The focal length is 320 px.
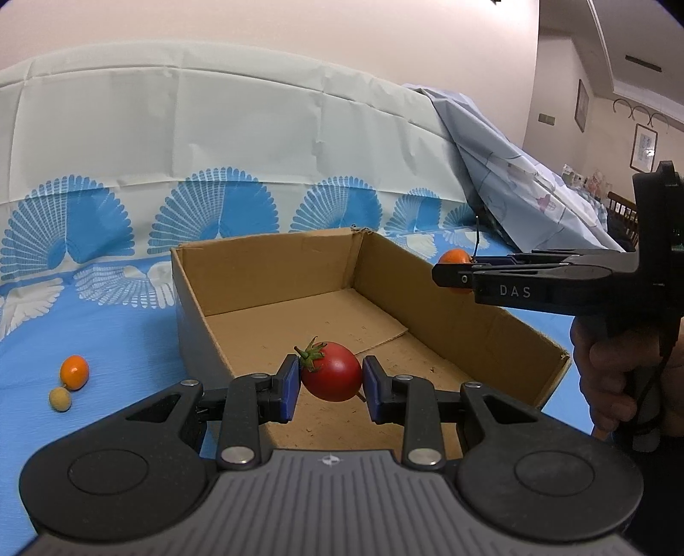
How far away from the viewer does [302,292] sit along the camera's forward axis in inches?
18.48

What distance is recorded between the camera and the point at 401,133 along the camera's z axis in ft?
2.656

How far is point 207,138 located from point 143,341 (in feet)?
1.252

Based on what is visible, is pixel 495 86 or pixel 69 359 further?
pixel 495 86

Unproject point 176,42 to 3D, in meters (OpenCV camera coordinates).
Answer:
(-0.295, -0.459, 0.412)

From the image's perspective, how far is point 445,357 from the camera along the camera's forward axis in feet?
1.306

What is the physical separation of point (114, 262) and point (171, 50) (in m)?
0.410

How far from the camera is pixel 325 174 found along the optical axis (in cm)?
70.3

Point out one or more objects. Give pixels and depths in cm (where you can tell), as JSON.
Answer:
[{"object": "open cardboard box", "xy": [274, 256], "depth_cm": 41.0}, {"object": "blue patterned cloth", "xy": [107, 341], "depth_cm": 33.9}, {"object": "mandarin", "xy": [455, 258]}, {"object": "small orange fruit", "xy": [74, 372], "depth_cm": 25.7}, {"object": "small tan round fruit", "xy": [59, 399]}, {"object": "red tomato", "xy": [331, 370], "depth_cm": 14.4}]

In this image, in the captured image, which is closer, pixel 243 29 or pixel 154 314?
pixel 154 314

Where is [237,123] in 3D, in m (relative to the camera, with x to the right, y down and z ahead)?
(-0.186, -0.317, 0.543)

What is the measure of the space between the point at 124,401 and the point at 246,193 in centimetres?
45.3

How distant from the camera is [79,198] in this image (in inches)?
15.58

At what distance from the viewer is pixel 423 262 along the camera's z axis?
1.339ft

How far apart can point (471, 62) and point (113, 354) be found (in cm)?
161.5

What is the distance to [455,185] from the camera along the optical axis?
1012 millimetres

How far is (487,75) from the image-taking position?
117.7cm

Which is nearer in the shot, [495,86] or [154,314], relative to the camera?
[154,314]
